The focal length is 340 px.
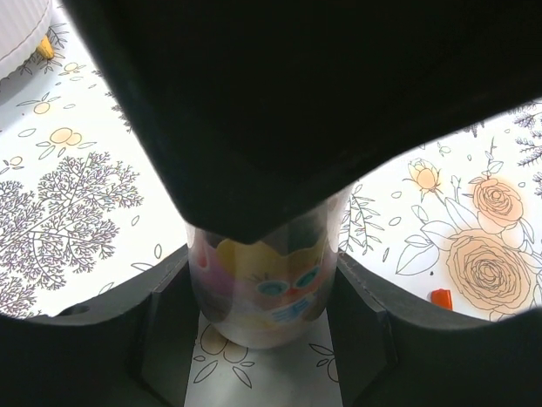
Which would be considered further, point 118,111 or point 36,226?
point 118,111

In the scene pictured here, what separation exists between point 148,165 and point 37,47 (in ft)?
0.341

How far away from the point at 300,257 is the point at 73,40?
21.9 cm

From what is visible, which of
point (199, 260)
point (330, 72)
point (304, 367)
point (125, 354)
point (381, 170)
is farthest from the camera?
point (381, 170)

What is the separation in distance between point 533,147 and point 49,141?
0.269 metres

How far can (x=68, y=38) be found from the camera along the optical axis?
21.2 cm

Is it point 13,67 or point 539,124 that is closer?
point 13,67

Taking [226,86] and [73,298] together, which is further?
[73,298]

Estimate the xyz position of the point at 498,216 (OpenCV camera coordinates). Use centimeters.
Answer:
(11.6, 0.7, 17.4)

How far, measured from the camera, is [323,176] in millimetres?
39

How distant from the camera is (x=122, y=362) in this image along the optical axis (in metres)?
0.064

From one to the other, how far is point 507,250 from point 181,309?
0.155 m

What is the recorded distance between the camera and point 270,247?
0.077 meters

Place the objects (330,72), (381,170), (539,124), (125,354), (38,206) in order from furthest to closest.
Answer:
(539,124) → (381,170) → (38,206) → (125,354) → (330,72)

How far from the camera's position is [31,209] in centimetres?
15.6

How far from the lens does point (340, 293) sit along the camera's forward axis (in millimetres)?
111

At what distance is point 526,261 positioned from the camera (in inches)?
6.45

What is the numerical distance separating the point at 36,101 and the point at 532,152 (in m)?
0.283

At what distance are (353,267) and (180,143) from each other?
8.5cm

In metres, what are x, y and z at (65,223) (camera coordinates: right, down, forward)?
(-0.095, 0.009, 0.155)

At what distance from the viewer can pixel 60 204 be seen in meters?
0.159

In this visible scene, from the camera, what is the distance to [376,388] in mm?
75

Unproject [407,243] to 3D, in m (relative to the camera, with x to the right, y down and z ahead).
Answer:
(0.065, 0.019, 0.163)
